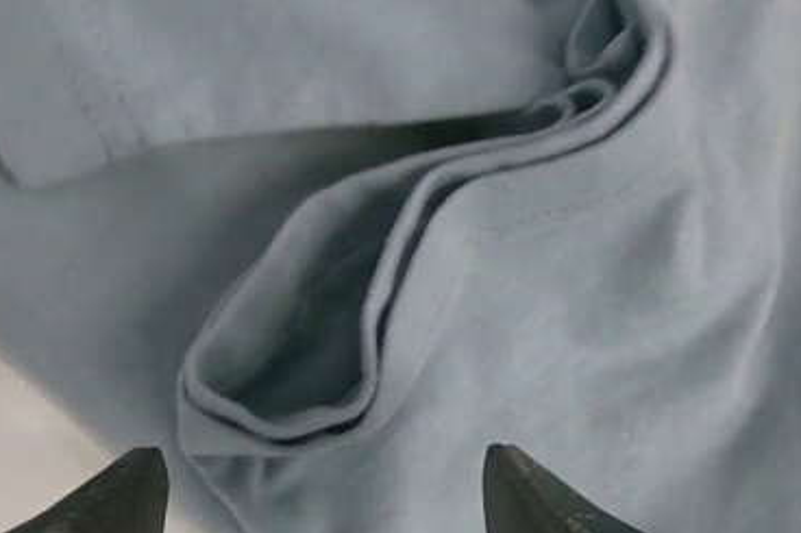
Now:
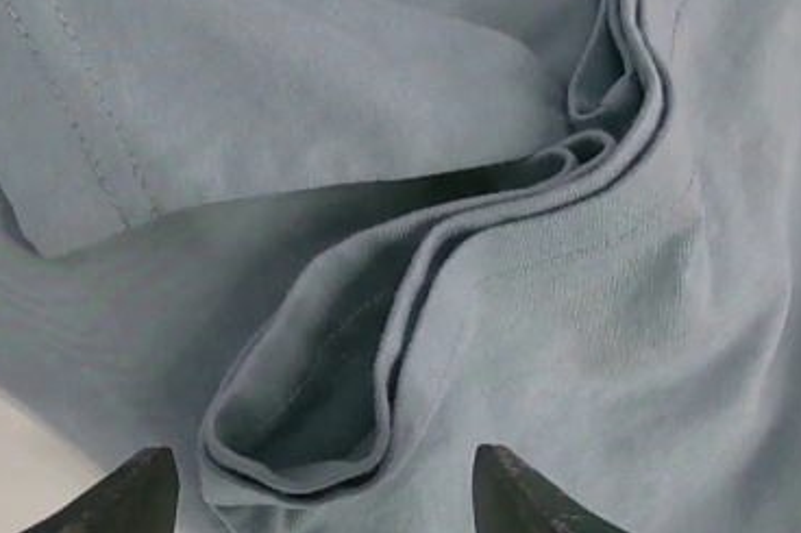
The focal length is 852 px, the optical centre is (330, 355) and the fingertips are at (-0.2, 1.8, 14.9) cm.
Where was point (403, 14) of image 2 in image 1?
out of view
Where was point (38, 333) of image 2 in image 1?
[13, 268]
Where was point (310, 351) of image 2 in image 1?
[295, 298]
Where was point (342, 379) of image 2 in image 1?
[328, 332]
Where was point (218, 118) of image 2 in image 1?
[209, 49]
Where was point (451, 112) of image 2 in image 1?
[449, 56]
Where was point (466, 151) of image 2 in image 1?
[463, 96]
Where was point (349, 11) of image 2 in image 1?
out of view
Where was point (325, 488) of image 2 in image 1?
[307, 434]
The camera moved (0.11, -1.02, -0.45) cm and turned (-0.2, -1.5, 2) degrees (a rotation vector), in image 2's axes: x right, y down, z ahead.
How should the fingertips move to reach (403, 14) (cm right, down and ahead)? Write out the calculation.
In image 1: out of view, so can't triangulate
Estimated depth ≈ 15.9 cm
Right of the camera = (x - centre x) * depth / focal length = (403 - 330) * 15.9 / 852 = 1.4 cm
Down from the camera = (y - centre y) * depth / focal length = (14 - 355) * 15.9 / 852 = -6.4 cm
From the fingertips = (right, down, depth) - fingertips = (1.4, -6.4, 15.9) - (-0.2, 1.8, 14.9) = (1.6, -8.2, 1.0) cm
Between the fingers? no
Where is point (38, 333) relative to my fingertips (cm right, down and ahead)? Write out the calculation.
In image 1: (13, 268)
Lens distortion: small
Without the rotation = (13, 268) rotated by (0.2, 1.5, -2) degrees = (35, 276)
Shift in y = 276 - 333 = -57 px
Pixels from centre = 276 - 355 = -79 px
Depth = (focal length * move down - pixels from centre * move ahead) / shift = (852 * (-1.02) - (-79) * (-0.45)) / (-57) = (-869.04 - 35.55) / (-57) = -904.59 / (-57) = 15.9 cm
Right of the camera = (x - centre x) * depth / focal length = (38 - 330) * 15.9 / 852 = -5.4 cm
Down from the camera = (y - centre y) * depth / focal length = (333 - 355) * 15.9 / 852 = -0.4 cm
From the fingertips = (right, down, depth) - fingertips = (-5.4, -0.4, 15.9) - (-0.2, 1.8, 14.9) = (-5.2, -2.2, 1.0) cm
Between the fingers? no
